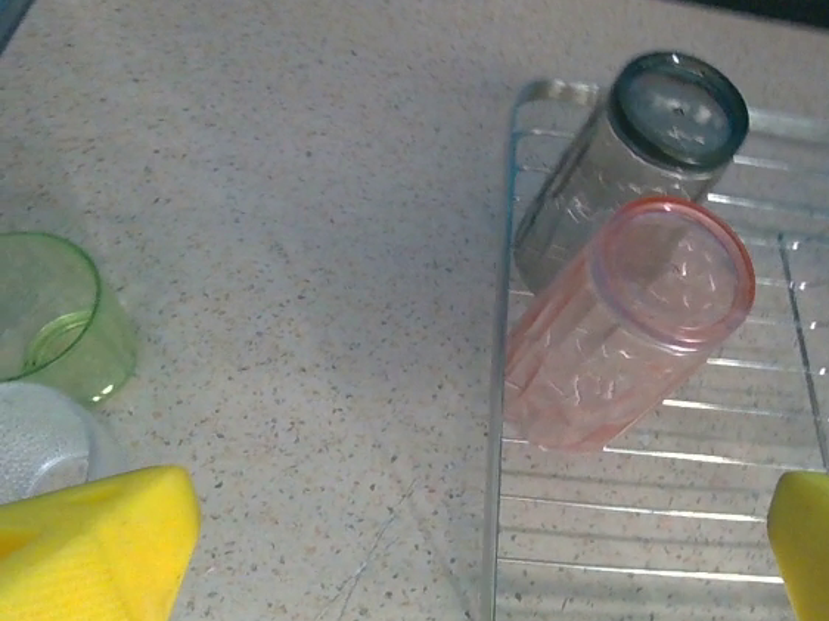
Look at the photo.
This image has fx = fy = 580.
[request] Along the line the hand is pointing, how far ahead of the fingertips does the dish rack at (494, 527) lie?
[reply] around 15.1 centimeters
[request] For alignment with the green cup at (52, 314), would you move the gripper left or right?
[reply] left
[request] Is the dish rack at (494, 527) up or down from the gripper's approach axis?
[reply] down
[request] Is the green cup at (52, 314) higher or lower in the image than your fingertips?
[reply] higher
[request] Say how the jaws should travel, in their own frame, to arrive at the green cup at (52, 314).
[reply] 23.8 centimeters to the left, 8.2 centimeters down, 20.3 centimeters forward
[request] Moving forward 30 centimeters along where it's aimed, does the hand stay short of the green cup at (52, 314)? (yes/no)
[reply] no
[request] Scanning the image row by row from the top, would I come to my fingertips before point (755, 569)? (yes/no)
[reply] yes
